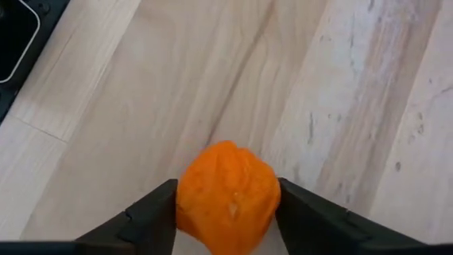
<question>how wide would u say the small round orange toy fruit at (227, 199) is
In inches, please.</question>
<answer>1.3 inches</answer>
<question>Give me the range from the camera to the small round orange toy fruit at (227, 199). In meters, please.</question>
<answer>0.084 meters</answer>
